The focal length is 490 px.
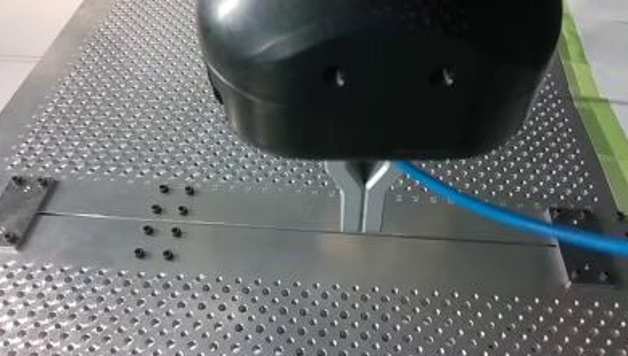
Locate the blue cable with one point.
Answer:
(541, 226)

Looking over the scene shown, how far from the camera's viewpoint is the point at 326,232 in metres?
0.538

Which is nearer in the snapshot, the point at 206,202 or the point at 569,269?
the point at 569,269

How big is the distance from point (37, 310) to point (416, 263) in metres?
0.378

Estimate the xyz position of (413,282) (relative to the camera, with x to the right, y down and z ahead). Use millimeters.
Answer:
(102, 107, 496)

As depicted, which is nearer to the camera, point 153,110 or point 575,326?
point 575,326

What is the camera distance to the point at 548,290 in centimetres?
49.0

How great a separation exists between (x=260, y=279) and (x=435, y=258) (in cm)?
18.7

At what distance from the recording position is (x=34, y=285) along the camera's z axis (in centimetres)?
49.7

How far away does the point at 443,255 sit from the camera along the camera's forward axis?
20.40 inches

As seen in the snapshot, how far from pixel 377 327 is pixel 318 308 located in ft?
0.199

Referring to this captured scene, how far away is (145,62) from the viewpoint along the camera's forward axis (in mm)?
751

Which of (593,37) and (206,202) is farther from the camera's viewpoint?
(593,37)

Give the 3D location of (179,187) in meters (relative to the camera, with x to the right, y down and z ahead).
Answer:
(-0.159, 0.012, 0.582)

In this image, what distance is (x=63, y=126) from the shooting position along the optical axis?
65.4 cm

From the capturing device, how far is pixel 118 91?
705 millimetres

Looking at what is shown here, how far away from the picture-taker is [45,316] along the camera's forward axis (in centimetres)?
47.2

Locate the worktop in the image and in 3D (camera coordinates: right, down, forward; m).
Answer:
(181,308), at (-0.129, 0.127, 0.477)

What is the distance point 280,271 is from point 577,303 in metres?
0.300
